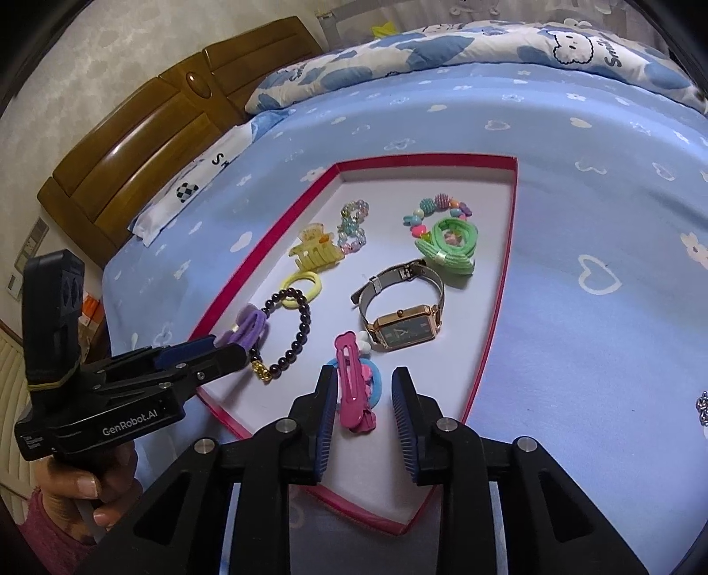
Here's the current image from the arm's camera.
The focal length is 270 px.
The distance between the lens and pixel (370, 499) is 11.0 centimeters.
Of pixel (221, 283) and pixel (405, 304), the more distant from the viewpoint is pixel (221, 283).
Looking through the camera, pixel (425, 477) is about 6.5 centimeters away.
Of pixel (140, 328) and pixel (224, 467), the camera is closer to pixel (224, 467).
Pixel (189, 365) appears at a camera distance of 13.5 centimeters.
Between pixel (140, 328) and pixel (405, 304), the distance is 39.5 centimeters.
